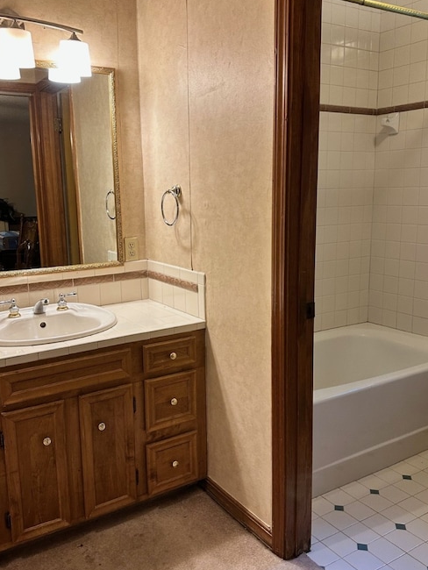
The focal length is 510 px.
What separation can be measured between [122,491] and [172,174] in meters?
1.40

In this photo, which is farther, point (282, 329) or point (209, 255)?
point (209, 255)

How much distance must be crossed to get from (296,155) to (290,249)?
1.04 feet

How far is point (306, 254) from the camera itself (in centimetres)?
181

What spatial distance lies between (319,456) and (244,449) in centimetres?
46

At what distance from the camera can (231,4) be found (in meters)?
1.85

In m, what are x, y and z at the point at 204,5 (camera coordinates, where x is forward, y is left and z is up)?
(1.97, 0.04, 1.09)

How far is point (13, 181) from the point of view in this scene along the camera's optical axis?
2.21m

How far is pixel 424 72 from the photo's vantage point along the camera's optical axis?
3027 millimetres

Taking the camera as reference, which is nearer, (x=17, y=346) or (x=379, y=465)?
(x=17, y=346)

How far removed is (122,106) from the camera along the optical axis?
247 centimetres

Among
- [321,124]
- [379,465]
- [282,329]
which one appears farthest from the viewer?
[321,124]

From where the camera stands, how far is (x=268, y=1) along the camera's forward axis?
5.53ft

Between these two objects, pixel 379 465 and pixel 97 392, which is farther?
pixel 379 465

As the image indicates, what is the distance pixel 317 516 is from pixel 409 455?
2.37 ft

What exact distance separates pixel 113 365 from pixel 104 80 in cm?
135

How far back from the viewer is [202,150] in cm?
211

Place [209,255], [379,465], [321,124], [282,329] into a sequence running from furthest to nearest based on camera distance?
[321,124]
[379,465]
[209,255]
[282,329]

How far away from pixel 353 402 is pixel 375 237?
55.0 inches

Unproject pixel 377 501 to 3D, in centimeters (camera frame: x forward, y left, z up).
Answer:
(234, -74, -97)

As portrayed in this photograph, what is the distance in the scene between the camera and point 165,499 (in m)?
2.33

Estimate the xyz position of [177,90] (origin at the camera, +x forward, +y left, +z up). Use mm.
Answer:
(2213, 160, 851)

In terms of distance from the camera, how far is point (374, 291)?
3479mm
